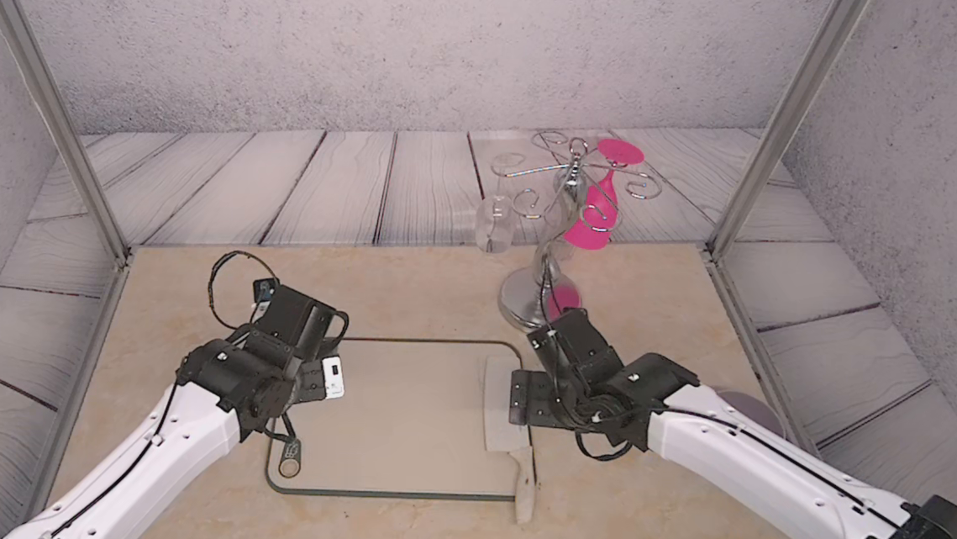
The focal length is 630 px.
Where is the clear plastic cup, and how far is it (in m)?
(493, 222), 1.087 m
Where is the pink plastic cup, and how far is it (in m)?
(602, 206), 1.026 m
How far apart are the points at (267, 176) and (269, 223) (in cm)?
11.5
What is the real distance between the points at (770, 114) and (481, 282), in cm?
54.9
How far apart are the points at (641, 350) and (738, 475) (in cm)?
60.1
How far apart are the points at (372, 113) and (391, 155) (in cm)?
8.8
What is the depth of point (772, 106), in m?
1.04
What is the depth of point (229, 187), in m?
1.17
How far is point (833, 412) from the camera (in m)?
0.97
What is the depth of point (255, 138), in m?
1.09
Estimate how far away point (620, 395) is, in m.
0.58
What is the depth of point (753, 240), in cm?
117.6
